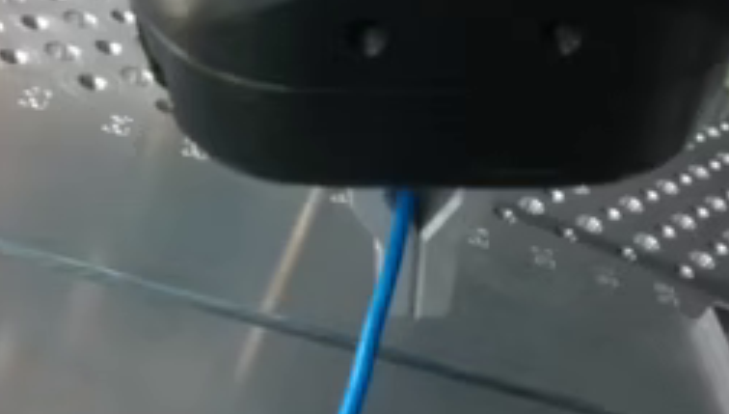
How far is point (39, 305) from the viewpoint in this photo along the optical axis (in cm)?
16.6

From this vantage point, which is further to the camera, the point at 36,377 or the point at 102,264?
the point at 102,264

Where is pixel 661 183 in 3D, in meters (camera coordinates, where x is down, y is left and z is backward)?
(-0.008, -0.105, -0.314)

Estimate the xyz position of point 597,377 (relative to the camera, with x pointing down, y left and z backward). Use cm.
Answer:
(4.2, -5.7, -21.4)

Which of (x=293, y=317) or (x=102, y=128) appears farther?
(x=102, y=128)

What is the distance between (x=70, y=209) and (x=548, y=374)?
115 mm

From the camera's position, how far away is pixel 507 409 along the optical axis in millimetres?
192

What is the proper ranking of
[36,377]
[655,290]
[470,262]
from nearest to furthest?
[36,377] < [470,262] < [655,290]

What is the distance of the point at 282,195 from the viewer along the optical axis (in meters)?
0.223

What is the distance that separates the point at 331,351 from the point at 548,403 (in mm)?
53

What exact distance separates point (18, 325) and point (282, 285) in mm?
58

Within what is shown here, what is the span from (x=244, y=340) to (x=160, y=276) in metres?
0.023

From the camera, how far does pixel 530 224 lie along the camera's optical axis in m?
0.259

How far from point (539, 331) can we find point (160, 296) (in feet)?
0.312

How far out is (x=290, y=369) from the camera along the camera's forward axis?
0.581 feet

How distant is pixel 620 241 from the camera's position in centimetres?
27.0

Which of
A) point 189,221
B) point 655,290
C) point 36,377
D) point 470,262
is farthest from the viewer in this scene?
point 655,290

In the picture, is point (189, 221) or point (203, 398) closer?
point (203, 398)

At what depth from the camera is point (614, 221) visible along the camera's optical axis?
279 millimetres

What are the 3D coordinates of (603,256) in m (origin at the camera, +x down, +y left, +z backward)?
(0.015, -0.070, -0.259)

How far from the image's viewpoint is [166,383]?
0.533ft

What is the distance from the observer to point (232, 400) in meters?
0.165
